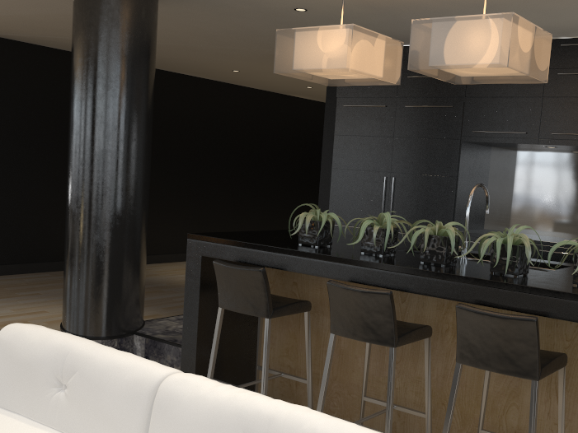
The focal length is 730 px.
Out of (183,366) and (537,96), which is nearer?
(183,366)

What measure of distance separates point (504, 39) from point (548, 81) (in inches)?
115

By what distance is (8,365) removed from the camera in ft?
9.34

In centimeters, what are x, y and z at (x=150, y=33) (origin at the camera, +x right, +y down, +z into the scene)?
(-98, -130, 527)

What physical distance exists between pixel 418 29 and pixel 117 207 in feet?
8.14

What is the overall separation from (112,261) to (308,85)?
6.33 meters

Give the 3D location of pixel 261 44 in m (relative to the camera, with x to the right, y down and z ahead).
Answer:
(-0.28, -1.76, 7.58)

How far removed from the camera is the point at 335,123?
7.49 meters

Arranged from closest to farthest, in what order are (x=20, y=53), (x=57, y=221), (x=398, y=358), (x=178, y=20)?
1. (x=398, y=358)
2. (x=178, y=20)
3. (x=20, y=53)
4. (x=57, y=221)

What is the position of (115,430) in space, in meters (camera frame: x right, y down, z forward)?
(-0.58, 0.71, 2.43)

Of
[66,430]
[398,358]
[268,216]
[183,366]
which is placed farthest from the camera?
[268,216]

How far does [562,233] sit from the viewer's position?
6.69 meters

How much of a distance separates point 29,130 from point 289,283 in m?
5.42

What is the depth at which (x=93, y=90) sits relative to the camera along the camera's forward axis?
5023 mm

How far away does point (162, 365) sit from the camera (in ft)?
8.14

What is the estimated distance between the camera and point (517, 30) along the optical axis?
11.4 feet

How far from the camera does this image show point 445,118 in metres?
6.69

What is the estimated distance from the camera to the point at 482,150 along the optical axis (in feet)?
22.9

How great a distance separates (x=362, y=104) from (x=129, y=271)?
10.3 feet

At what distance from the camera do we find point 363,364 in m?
4.27

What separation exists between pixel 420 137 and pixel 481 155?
65cm

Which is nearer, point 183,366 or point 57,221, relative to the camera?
point 183,366

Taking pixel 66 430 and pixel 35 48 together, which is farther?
pixel 35 48
